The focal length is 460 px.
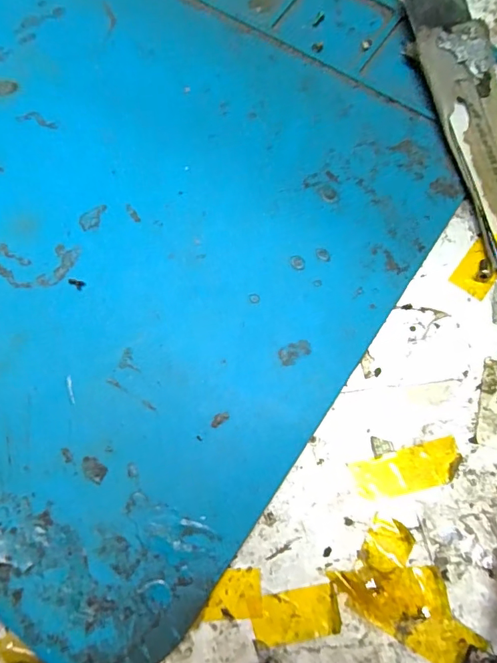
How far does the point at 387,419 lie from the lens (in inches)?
4.33

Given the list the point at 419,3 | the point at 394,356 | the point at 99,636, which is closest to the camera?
the point at 99,636

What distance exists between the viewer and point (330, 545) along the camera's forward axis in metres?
0.100

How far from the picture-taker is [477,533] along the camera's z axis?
10.1 centimetres

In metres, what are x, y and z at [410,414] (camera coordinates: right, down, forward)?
(0.039, 0.020, 0.110)

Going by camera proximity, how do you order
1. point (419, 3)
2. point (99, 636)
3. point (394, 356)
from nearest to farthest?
point (99, 636) → point (394, 356) → point (419, 3)

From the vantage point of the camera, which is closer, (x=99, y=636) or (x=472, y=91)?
(x=99, y=636)

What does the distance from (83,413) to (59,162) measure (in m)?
0.076

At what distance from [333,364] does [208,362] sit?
0.031 metres

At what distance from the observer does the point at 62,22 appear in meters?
0.154

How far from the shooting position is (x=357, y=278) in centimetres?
12.0

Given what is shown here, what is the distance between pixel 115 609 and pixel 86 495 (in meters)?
0.025

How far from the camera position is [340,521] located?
10.2 centimetres

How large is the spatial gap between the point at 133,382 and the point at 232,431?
2.7cm

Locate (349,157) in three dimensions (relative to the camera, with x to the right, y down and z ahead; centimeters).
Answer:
(2.9, -4.9, 13.3)

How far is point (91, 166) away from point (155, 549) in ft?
0.348

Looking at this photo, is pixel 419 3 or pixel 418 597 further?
pixel 419 3

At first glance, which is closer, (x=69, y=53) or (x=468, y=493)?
(x=468, y=493)

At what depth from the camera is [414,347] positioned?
11.6 cm

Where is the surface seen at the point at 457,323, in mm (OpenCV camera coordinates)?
(53, -2, 117)

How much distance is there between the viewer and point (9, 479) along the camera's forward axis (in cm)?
10.5

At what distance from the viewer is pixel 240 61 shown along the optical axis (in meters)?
0.145
